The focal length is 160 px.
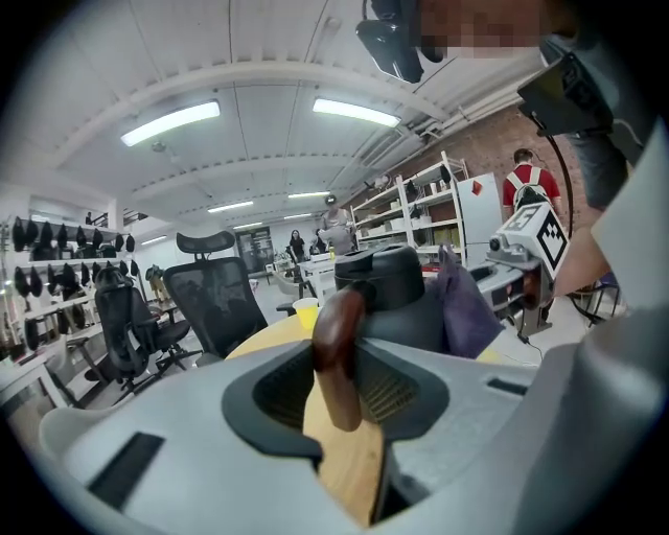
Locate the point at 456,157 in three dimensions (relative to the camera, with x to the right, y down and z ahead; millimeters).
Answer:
(2175, -1918, 2028)

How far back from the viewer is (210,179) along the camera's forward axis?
8.680ft

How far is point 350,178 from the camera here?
4.368 m

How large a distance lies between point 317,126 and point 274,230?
3.502 m

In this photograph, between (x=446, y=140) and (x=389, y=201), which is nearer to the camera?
(x=446, y=140)

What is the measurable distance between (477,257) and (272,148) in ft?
12.382

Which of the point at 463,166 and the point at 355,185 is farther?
the point at 355,185

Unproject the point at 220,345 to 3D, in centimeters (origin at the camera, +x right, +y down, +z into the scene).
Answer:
(-58.8, 41.6, 68.2)

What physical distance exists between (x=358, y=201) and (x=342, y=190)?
0.736 m

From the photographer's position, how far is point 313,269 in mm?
1532

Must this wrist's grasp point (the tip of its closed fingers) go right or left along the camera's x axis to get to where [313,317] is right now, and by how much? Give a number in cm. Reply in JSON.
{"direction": "left", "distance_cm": 6.3}

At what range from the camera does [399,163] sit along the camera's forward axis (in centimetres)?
310.9

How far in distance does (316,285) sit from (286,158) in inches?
110.23

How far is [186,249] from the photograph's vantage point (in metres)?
0.633

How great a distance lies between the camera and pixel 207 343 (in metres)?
0.627

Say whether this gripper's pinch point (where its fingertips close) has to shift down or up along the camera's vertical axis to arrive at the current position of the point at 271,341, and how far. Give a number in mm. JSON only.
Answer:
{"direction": "down", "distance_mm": 153}

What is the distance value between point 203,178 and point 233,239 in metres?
2.778

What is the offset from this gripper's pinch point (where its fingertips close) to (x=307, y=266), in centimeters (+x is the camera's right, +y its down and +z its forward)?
(-27.3, -4.7, 160.9)

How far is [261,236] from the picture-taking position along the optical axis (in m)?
4.857

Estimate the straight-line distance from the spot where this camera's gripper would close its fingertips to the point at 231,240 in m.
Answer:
1.022

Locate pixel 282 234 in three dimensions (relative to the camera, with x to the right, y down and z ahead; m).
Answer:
(-1.642, -1.063, 5.104)

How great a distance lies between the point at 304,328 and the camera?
45.1 centimetres

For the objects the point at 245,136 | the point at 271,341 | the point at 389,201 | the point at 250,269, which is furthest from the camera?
the point at 250,269

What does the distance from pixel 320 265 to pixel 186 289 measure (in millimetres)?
1132

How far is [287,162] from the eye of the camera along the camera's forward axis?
9.299 ft

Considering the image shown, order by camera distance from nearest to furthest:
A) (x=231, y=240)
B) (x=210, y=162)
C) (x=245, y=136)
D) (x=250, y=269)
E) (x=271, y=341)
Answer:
(x=271, y=341)
(x=231, y=240)
(x=245, y=136)
(x=210, y=162)
(x=250, y=269)
